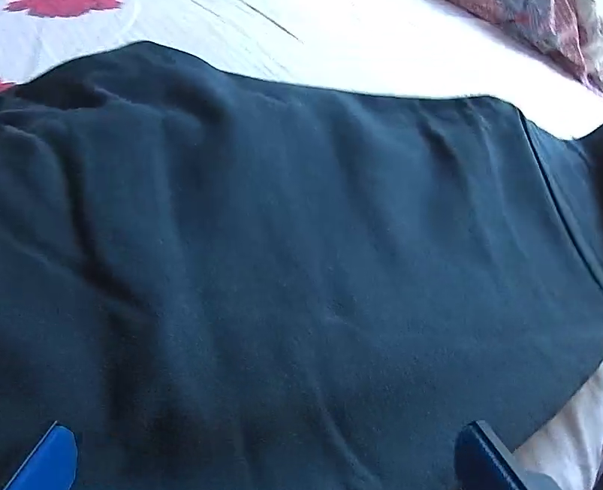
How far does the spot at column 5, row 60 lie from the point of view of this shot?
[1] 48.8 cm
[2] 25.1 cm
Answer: [2] 25.1 cm
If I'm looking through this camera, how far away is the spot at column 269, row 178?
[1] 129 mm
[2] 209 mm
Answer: [2] 209 mm
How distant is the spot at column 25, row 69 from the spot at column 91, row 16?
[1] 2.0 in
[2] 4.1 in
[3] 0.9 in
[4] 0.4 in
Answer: [2] 4.1 in
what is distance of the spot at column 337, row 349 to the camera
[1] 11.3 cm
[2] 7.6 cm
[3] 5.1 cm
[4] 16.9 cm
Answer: [4] 16.9 cm
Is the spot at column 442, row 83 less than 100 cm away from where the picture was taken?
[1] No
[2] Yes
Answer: [2] Yes
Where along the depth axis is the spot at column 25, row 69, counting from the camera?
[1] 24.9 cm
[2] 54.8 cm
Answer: [1] 24.9 cm
